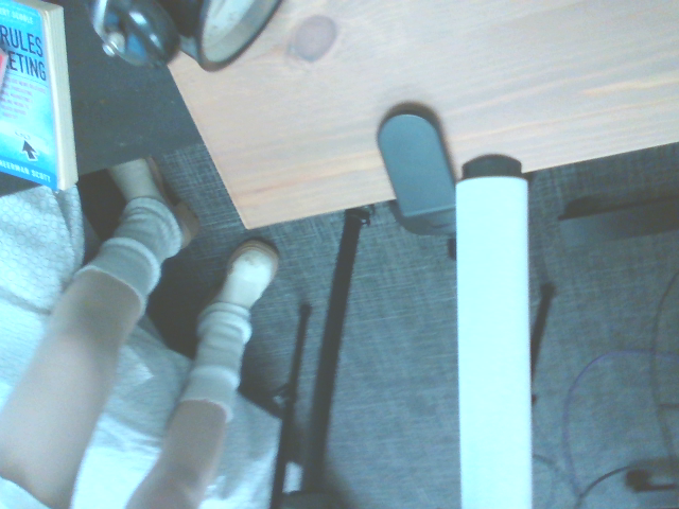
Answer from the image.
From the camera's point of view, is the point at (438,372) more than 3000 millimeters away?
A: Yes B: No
B: No

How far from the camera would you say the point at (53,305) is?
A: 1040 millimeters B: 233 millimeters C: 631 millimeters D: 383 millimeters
A: 1040 millimeters

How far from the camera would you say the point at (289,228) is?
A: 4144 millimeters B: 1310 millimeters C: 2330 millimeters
B: 1310 millimeters

